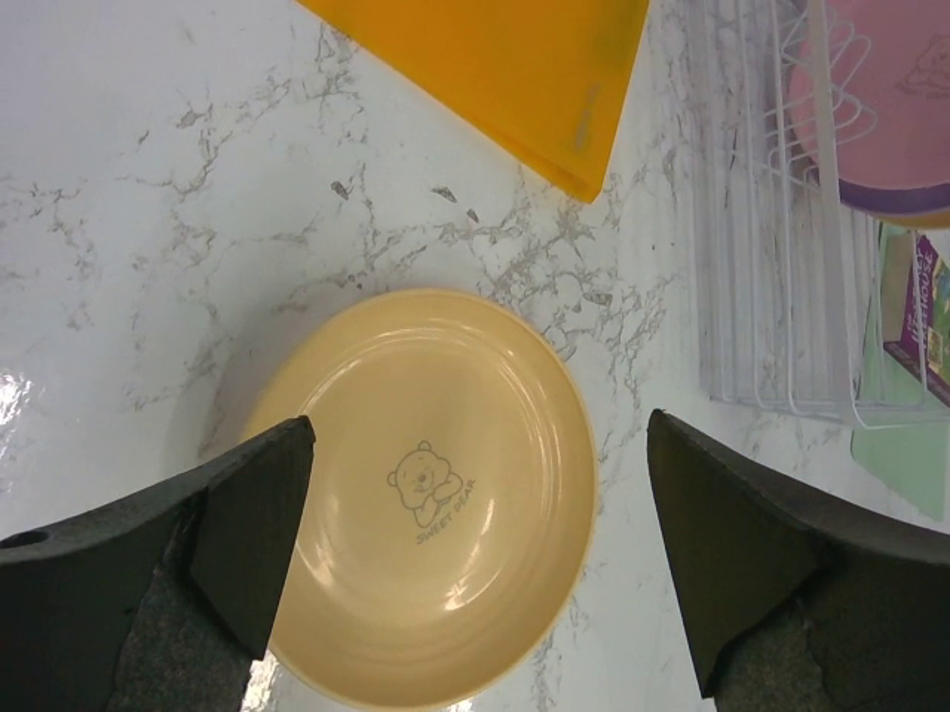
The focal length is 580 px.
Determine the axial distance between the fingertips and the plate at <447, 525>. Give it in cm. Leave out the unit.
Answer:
4.5
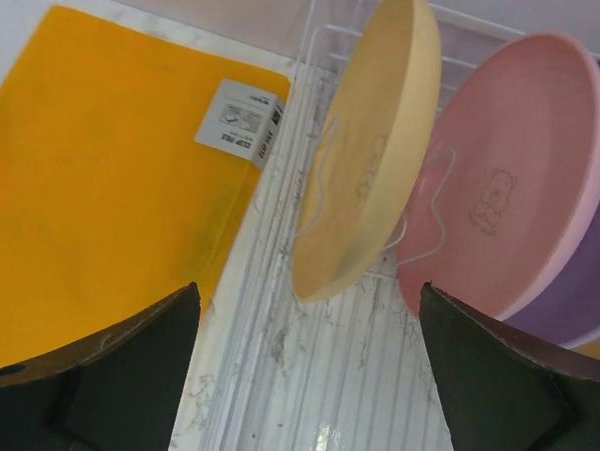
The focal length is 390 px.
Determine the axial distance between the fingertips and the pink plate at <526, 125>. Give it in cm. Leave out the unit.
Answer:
12.6
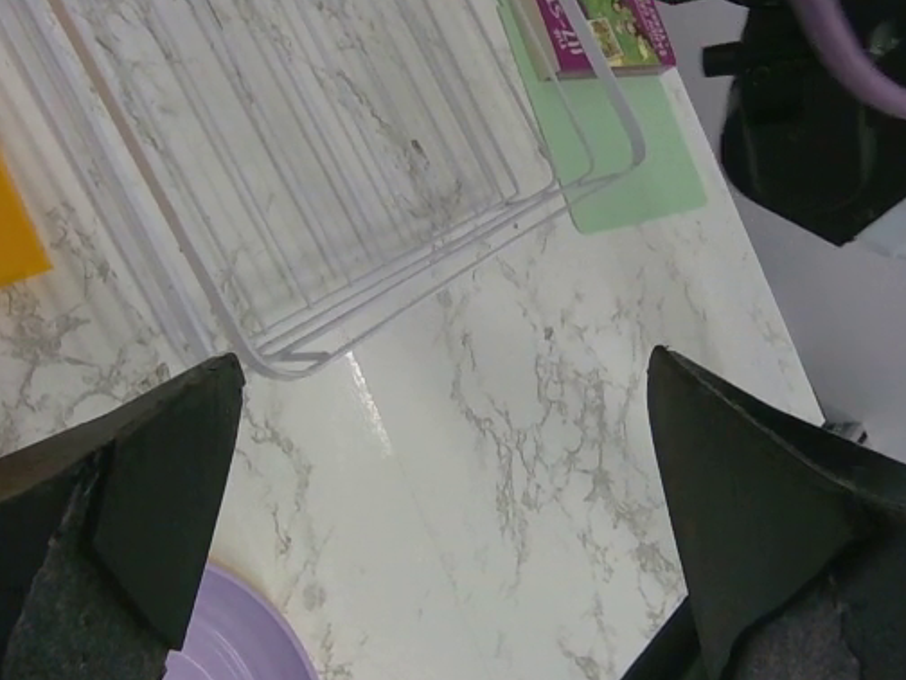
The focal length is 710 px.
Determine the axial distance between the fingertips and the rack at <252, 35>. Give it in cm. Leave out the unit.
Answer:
30.5
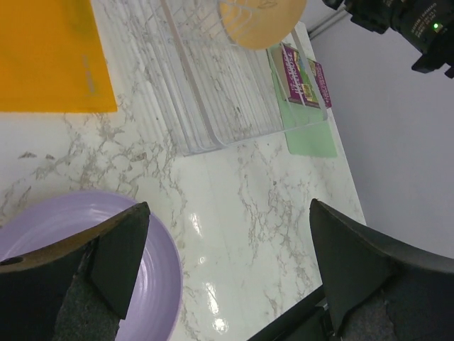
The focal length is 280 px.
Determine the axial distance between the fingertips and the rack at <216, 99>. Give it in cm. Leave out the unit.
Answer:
34.9
